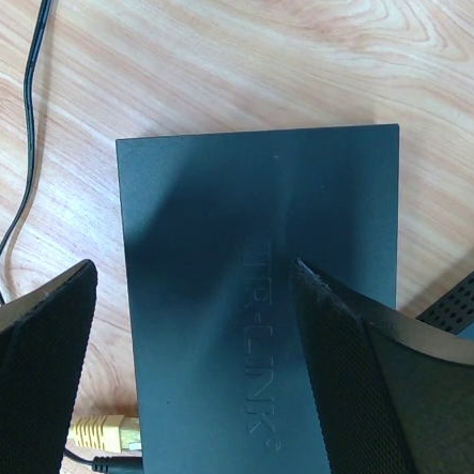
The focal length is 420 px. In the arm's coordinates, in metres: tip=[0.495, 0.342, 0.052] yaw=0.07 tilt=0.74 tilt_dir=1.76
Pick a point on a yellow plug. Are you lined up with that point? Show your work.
Yellow plug: pixel (111, 433)
Going straight down, the gripper lands at: (195, 267)
Gap right in the picture ~ -0.038 m
Gap up in the picture ~ -0.080 m
Picture right, in the arm's axes = (cos(yaw), sin(yaw)) = (cos(0.07), sin(0.07)) = (0.998, 0.070)
Picture up, in the arm's axes = (-sin(yaw), cos(yaw)) = (-0.070, 0.998)
Move = gap right * picture right + gap up * picture up = -0.038 * (0.998, 0.070) + (-0.080) * (-0.070, 0.998) = (-0.032, -0.083) m
New position = tip + move = (0.495, 0.342) + (-0.032, -0.083) = (0.463, 0.259) m
Distance to move = sqrt((-0.032)**2 + (-0.083)**2) = 0.089 m
Lined up (within 0.02 m)? 0.089 >= 0.02, so no
